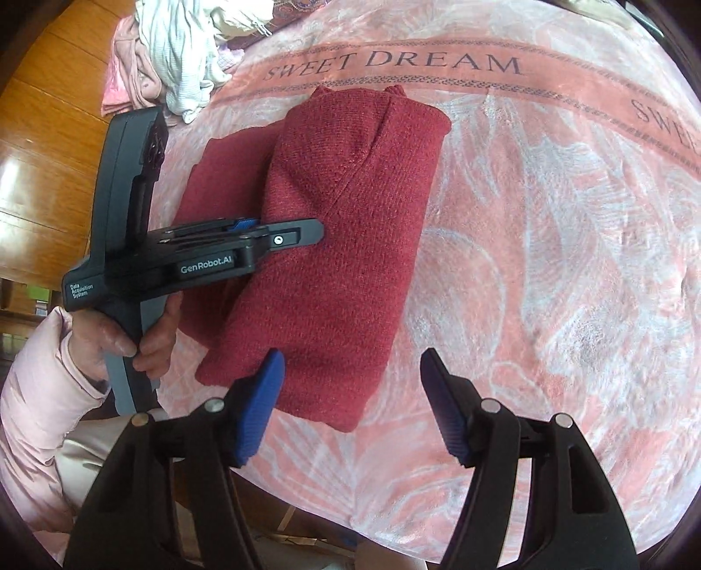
The distance from the camera to the point at (380, 154) is 17.5cm.
As the crow flies, the red sweater seen at (346, 246) to the point at (532, 159) is 18.6cm.
The distance from the camera to the red sweater seen at (346, 246) is 17.7cm.
In this image, the depth of the pink blanket seen at (548, 263) is roughly 16.8cm.
From the viewpoint of this photo, the point at (157, 264) is 9.9cm away.
In camera coordinates, the point at (180, 410) has a depth of 29.4cm.
The straight-line distance between the point at (380, 154) and the point at (525, 188) is 12.7cm.
